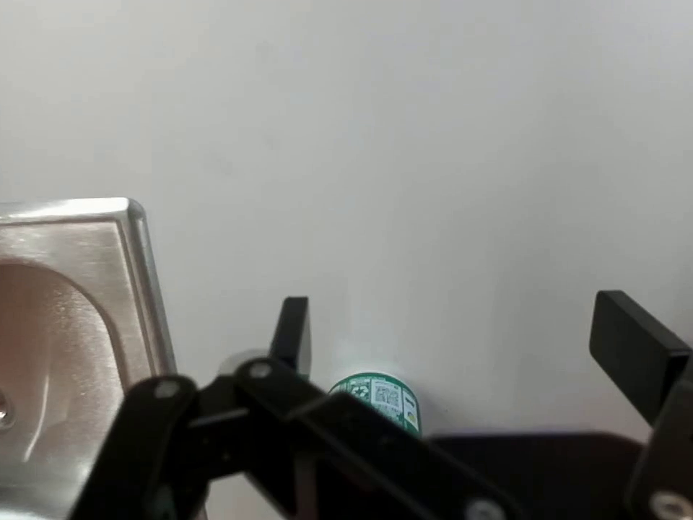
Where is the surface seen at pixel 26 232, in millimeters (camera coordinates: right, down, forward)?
(-166, -14, 277)

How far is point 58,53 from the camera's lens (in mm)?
245

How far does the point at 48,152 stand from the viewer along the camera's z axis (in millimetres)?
263

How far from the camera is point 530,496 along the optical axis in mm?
83

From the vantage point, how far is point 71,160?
26.4 cm

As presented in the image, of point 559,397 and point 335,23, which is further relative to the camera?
point 559,397

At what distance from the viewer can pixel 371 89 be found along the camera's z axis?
9.56 inches

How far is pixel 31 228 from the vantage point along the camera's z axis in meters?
0.276

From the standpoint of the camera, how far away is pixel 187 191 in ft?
0.874

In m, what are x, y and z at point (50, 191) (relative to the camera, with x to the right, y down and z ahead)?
(-0.150, -0.035, 0.271)

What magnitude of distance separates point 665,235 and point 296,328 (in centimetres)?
21.6

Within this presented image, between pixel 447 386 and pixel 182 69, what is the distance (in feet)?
0.711

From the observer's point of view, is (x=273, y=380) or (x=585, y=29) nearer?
(x=273, y=380)

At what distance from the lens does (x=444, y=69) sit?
238 mm

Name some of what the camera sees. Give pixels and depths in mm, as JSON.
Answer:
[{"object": "can", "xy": [391, 398], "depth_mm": 279}]

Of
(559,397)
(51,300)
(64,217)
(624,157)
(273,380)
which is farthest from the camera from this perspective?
(51,300)

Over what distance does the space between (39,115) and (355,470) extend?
0.824 feet

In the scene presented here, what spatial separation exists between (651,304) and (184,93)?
25.8 centimetres
